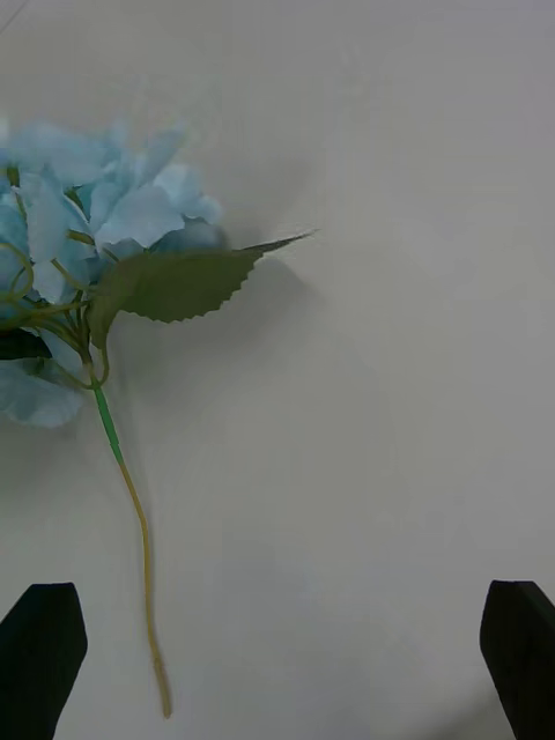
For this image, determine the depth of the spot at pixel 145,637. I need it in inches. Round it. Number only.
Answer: 10
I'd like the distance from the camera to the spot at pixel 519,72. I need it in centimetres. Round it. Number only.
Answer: 21
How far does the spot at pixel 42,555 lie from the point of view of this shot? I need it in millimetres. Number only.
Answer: 256
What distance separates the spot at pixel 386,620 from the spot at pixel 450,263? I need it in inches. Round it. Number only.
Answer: 8
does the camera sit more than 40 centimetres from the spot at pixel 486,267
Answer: no
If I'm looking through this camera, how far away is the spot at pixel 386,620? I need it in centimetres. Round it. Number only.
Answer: 25
